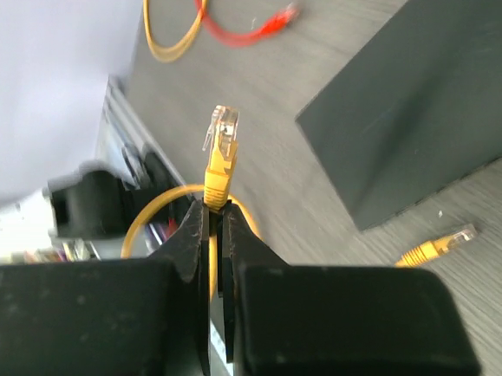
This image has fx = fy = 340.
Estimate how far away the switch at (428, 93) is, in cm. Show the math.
True size ≈ 9.9 cm
Edge pixels: (387, 22), (474, 171)
Size in the image = √((474 − 387)² + (171 − 22)²) = 173 px
Distance = focal length × true size ÷ size in the image = 340 × 9.9 ÷ 173 = 19.5 cm
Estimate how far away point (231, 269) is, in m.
0.07
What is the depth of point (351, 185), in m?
0.23
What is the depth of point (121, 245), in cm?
40.2
